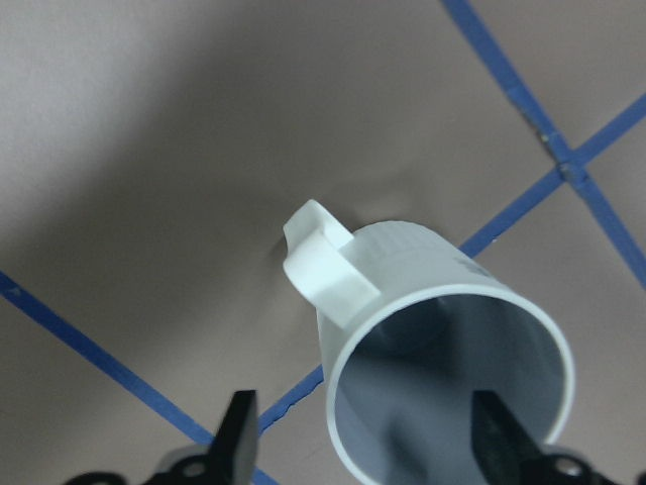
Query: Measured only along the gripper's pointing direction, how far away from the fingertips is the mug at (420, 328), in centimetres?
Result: 9 cm
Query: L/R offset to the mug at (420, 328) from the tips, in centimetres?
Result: 4 cm to the right
